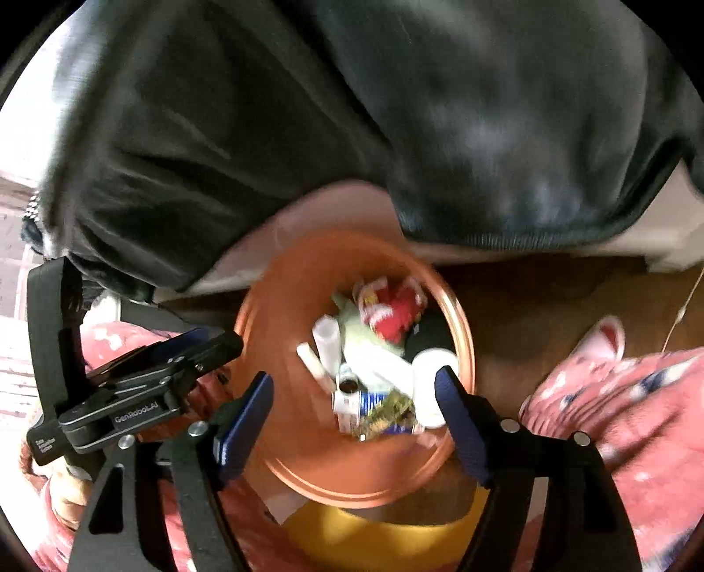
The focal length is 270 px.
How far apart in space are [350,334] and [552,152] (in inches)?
10.88

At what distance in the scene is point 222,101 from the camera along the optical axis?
73 mm

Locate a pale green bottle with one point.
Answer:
[427, 387]

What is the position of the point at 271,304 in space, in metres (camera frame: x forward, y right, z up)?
(0.283, -0.090, 0.002)

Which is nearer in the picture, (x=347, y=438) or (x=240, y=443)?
(x=240, y=443)

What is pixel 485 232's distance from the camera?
0.102m

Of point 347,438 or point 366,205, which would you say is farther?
point 347,438

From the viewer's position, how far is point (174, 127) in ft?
0.260

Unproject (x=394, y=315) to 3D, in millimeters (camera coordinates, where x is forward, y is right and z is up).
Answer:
(254, 38, -9)

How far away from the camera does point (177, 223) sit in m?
0.167

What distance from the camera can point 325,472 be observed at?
0.237 metres

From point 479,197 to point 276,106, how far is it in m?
0.087

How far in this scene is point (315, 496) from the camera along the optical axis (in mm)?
197

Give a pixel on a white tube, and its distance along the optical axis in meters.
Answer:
[328,339], 0.300 meters

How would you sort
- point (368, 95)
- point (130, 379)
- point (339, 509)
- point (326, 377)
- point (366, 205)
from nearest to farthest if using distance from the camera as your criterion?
point (368, 95)
point (130, 379)
point (366, 205)
point (339, 509)
point (326, 377)

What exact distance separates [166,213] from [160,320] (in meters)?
0.430

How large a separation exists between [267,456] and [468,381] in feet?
0.673

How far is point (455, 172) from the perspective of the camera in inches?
3.09

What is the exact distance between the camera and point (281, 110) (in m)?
0.087
